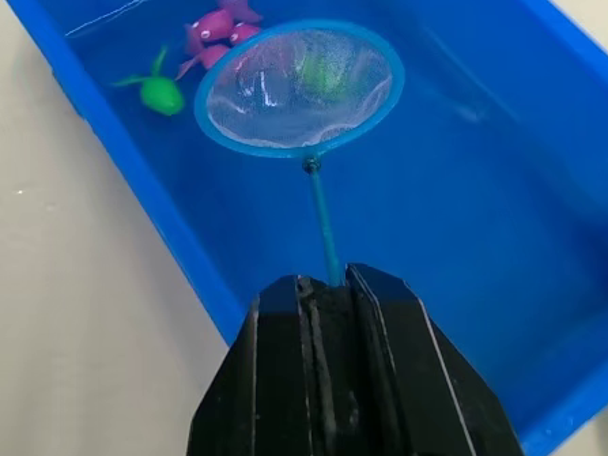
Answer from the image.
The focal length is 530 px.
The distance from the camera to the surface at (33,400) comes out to 0.239 metres.
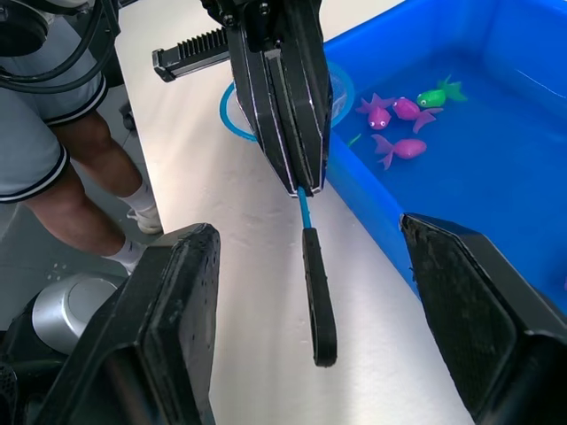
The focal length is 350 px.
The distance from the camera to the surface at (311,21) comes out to 0.121 metres.
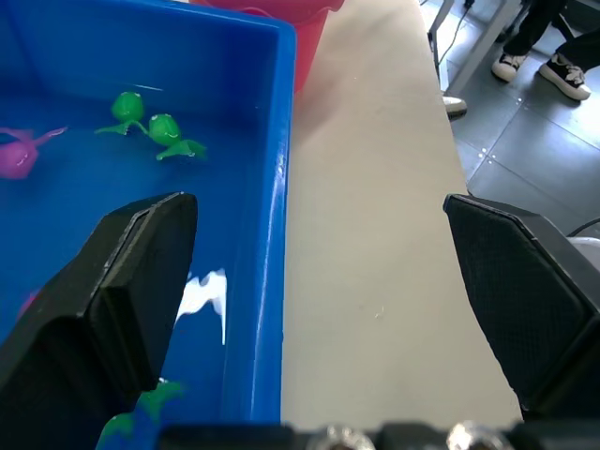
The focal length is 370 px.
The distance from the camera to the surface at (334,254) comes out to 0.233 metres.
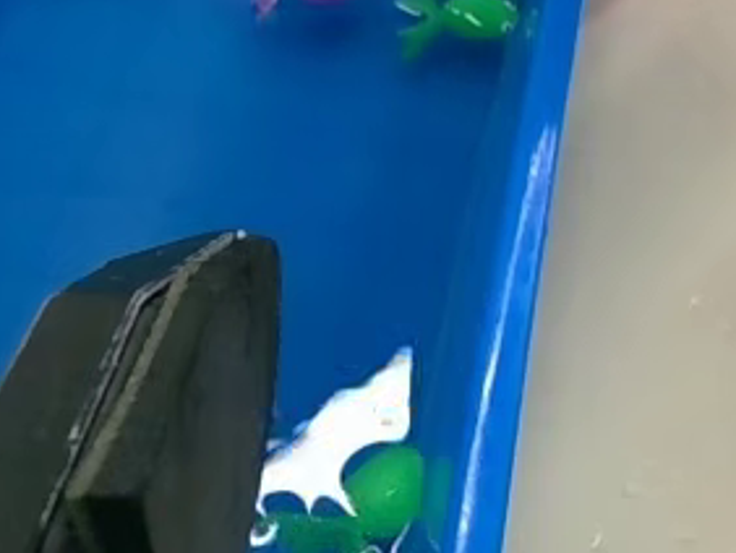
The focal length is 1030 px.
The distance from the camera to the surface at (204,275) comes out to 0.079 metres.
